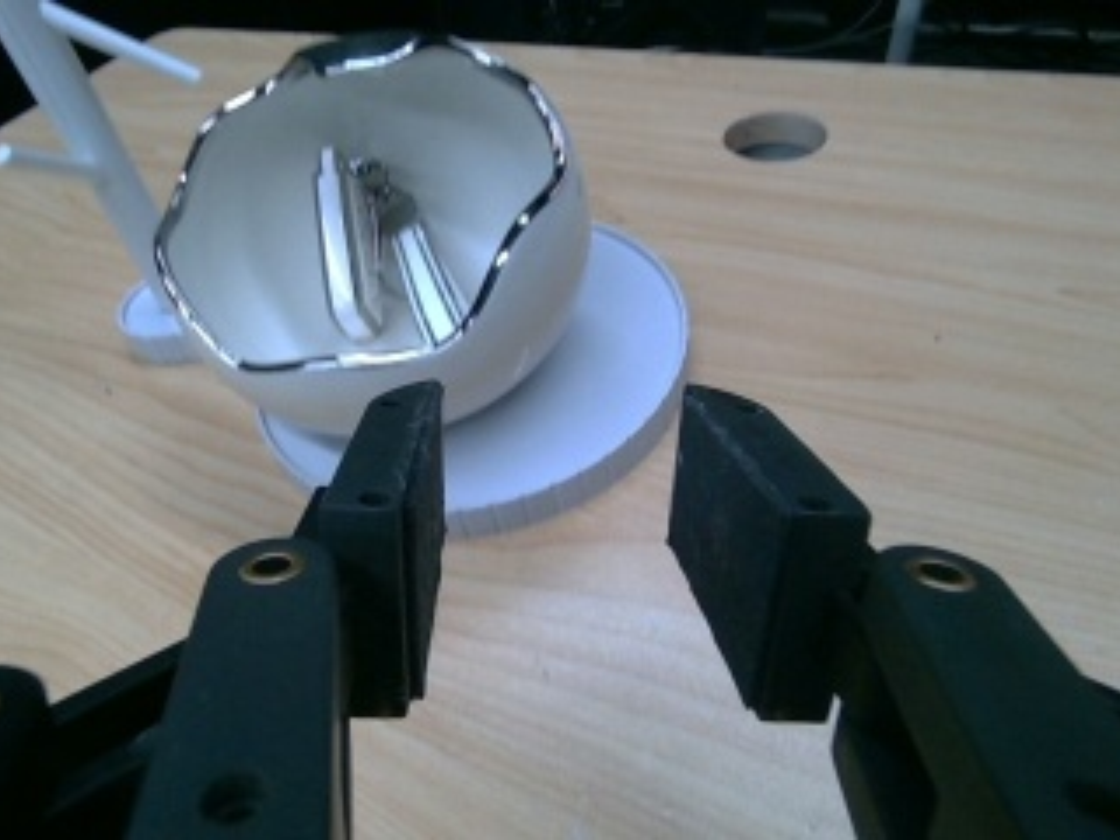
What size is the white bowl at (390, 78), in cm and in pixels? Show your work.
Physical size ≈ 12.2 cm
Opposite edges: (208, 352), (557, 119)
Apparent size = √((557 - 208)² + (352 - 119)²) = 420 px
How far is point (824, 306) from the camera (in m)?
0.292
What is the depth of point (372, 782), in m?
0.201
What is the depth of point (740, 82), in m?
0.423
